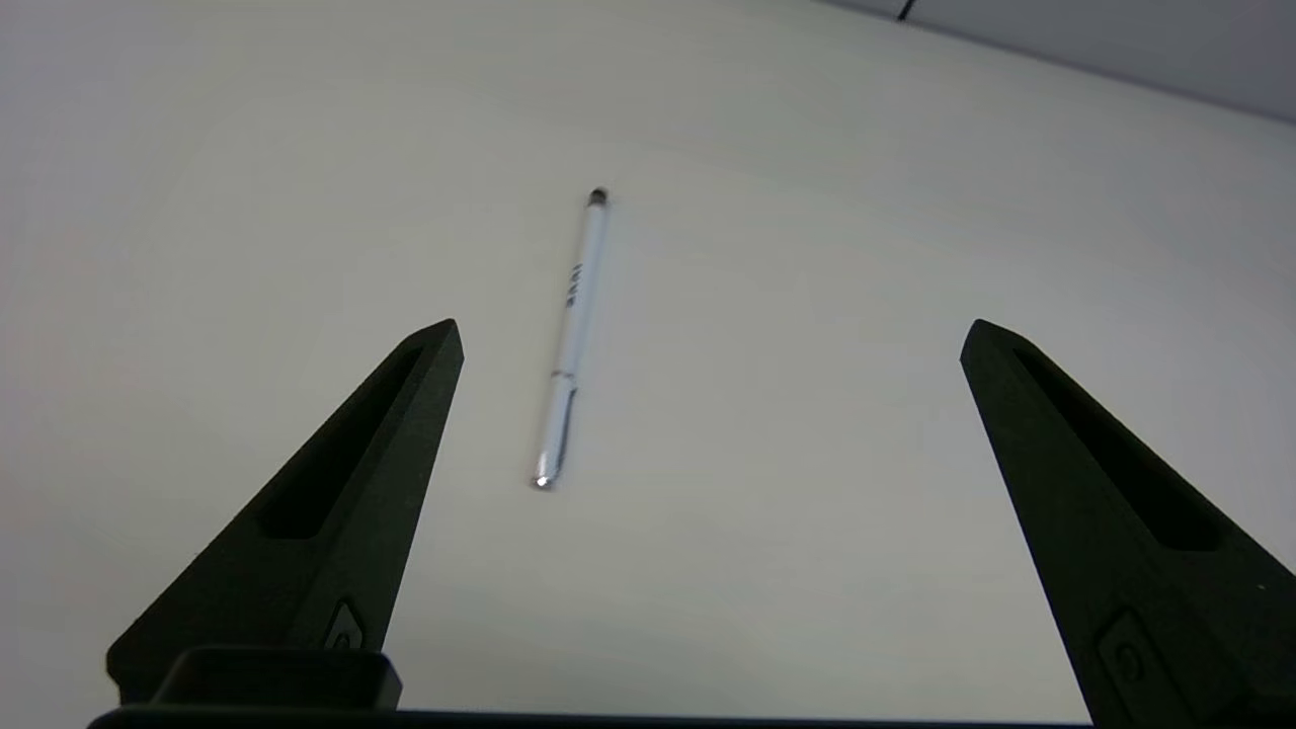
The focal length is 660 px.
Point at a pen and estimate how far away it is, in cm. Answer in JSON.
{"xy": [595, 211], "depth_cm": 36.5}
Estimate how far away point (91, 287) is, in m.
0.339
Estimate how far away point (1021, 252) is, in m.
0.370
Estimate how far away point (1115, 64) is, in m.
0.407
